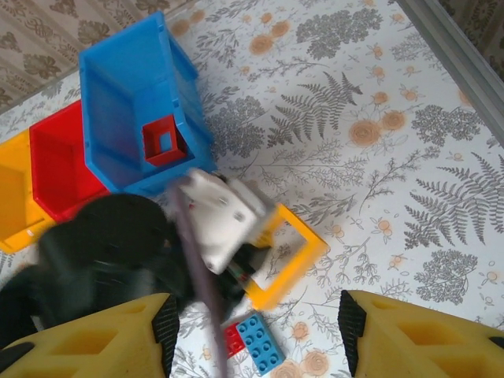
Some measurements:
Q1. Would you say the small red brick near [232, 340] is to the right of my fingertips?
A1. no

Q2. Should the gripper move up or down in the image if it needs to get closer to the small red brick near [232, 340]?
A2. down

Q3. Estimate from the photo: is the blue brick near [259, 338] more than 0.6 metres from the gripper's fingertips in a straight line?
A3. no

